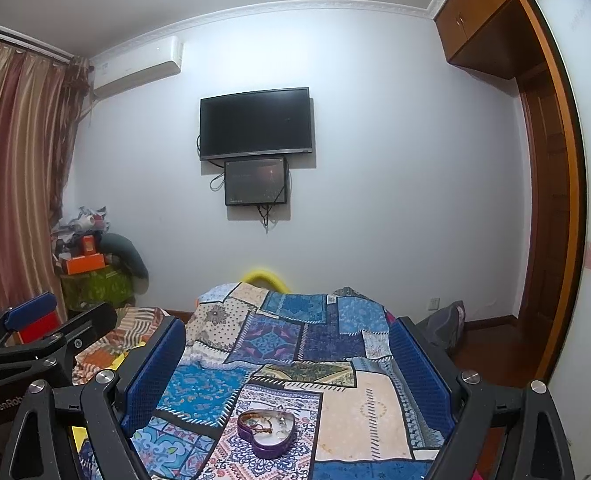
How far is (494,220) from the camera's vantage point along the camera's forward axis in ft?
5.240

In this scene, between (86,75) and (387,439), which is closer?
(387,439)

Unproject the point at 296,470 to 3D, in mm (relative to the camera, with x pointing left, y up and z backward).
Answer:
(-5, -341, -295)

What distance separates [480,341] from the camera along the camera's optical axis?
5.123 feet

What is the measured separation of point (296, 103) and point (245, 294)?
118.6 cm

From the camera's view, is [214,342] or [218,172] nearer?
[214,342]

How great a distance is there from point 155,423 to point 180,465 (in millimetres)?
106

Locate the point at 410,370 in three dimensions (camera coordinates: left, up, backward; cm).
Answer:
(-5.4, -5.9, -10.7)

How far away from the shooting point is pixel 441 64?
58.10 inches

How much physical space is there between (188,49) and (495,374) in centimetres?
307.4

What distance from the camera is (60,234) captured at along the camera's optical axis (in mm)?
1471

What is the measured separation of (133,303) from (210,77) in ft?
5.965

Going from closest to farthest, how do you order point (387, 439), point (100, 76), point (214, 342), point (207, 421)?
point (387, 439)
point (207, 421)
point (214, 342)
point (100, 76)

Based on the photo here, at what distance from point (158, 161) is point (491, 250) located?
8.266 feet

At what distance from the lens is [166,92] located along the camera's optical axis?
1.649 m

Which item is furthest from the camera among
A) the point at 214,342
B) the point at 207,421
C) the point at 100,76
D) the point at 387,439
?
the point at 100,76

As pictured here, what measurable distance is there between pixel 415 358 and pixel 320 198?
1.609 m

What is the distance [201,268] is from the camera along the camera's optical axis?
5.902ft

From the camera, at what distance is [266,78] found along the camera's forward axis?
62.86 inches

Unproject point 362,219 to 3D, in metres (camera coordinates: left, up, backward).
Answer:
(-0.419, 0.132, -1.677)

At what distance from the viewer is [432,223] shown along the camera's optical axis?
164.4 centimetres

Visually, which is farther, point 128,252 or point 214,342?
point 128,252

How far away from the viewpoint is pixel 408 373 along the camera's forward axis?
0.356 feet
